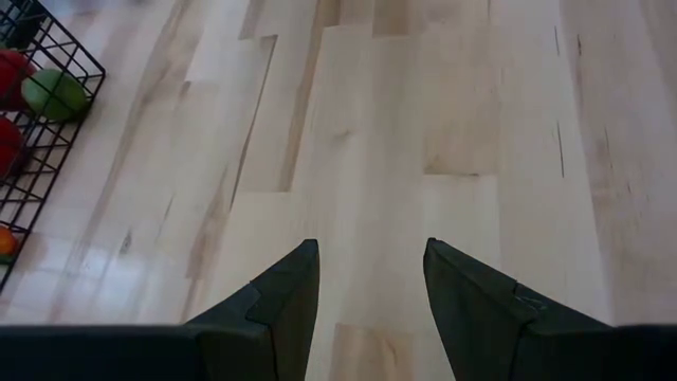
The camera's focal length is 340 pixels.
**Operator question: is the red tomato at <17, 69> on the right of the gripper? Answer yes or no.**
No

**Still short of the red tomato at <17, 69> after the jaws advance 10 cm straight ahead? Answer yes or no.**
Yes

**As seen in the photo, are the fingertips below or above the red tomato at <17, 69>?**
Below

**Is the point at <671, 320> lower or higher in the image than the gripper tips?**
Lower

